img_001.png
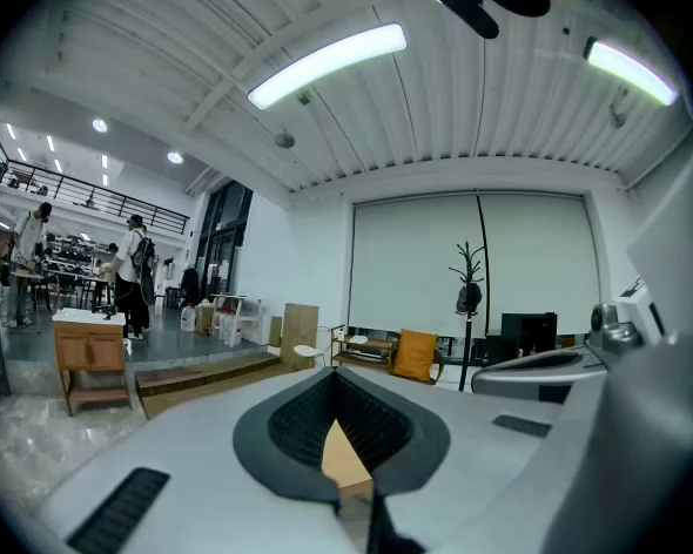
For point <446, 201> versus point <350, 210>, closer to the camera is point <446, 201>.
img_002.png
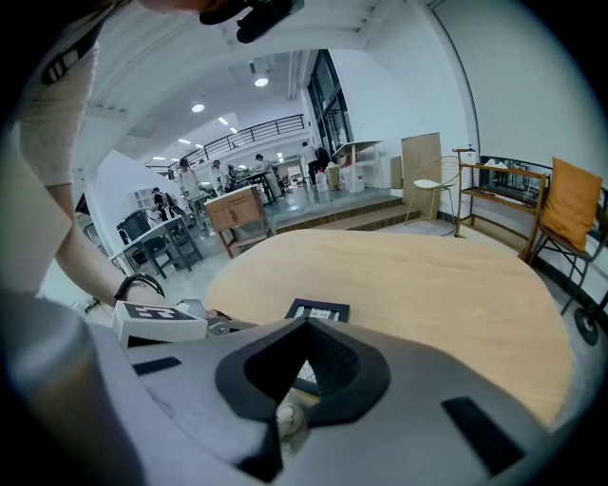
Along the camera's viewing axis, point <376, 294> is 0.3 metres out.
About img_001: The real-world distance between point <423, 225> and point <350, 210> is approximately 1.1 metres.
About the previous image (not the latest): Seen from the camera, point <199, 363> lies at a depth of 1.6 metres.
